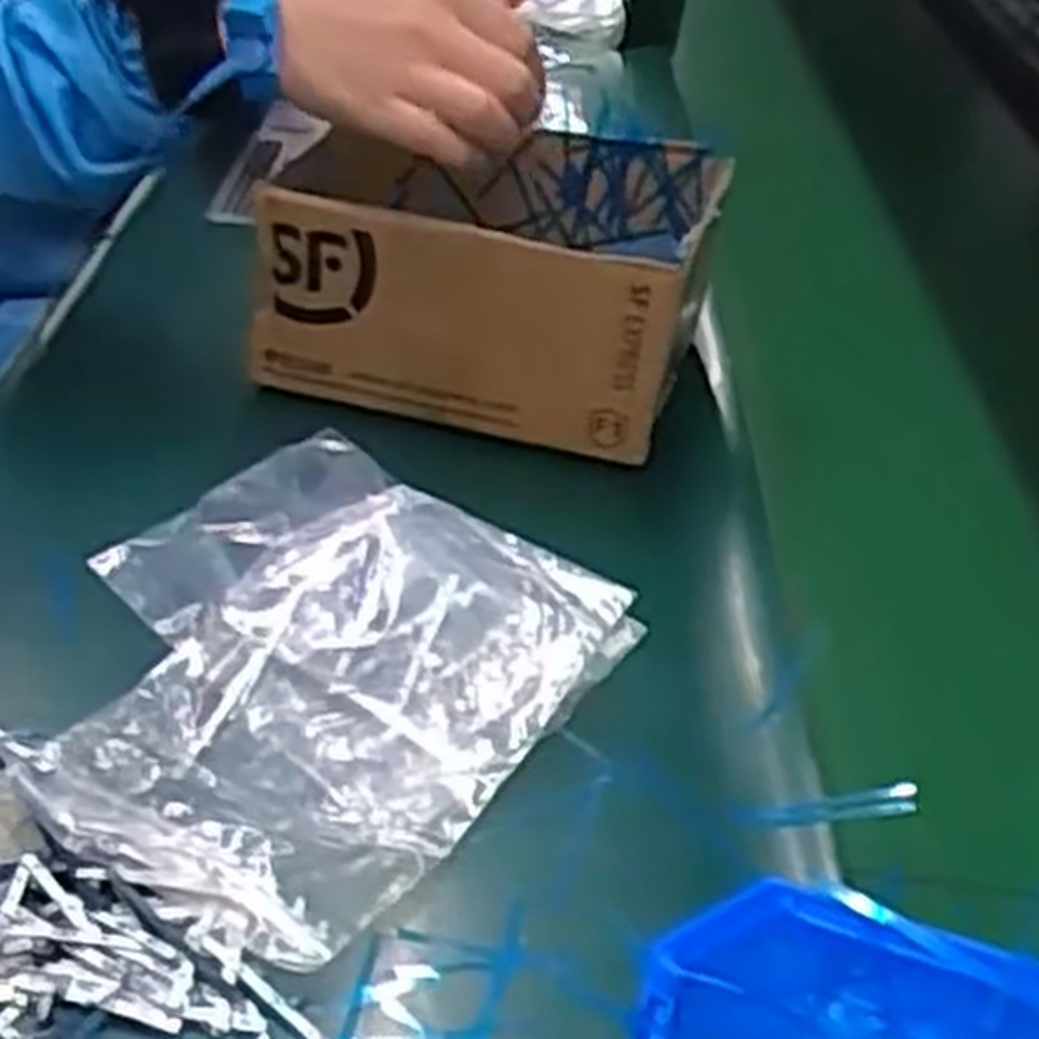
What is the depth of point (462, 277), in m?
0.629
